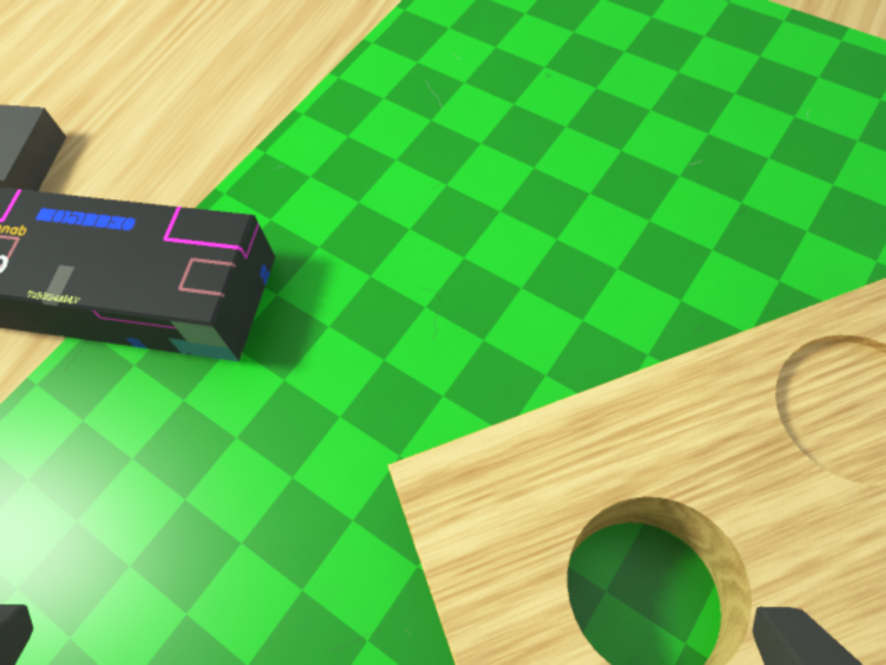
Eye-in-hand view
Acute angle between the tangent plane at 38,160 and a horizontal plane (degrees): 90
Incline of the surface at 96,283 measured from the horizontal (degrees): 0
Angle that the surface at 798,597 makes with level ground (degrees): 0
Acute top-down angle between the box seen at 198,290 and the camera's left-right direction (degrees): 11
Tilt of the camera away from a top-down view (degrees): 28
